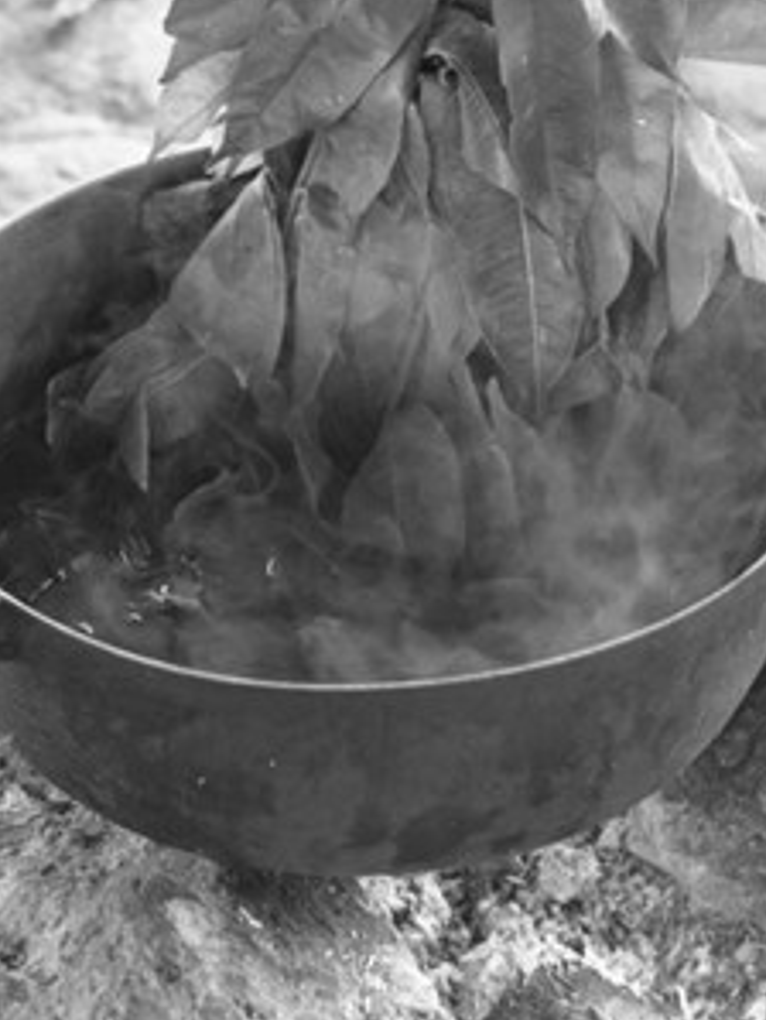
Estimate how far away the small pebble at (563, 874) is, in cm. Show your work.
Opposite edges: (535, 874), (600, 874)
Physical size ≈ 7.3 cm
Size in pixels = 600 - 535 = 65 px
Focal length ≈ 2070 px
Depth = focal length * physical size / size in pixels = 2070 * 7.3 / 65 = 232.5 cm
